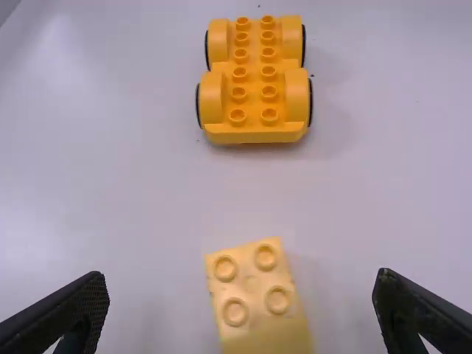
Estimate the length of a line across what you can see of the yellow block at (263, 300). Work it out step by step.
Real size: about 3.1 cm
Edges: (214, 311), (297, 294)
Apparent size = sqrt((297 - 214)^2 + (311 - 294)^2) = 85 px
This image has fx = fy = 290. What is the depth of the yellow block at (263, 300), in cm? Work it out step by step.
Distance from the camera = focal length * real size / apparent size = 290 * 3.1 / 85 = 10.6 cm
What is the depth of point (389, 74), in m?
0.183
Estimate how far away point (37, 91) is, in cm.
20.7
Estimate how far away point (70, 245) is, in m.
0.146
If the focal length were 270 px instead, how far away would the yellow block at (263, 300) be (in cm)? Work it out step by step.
Distance from the camera = focal length * real size / apparent size = 270 * 3.1 / 85 = 9.8 cm
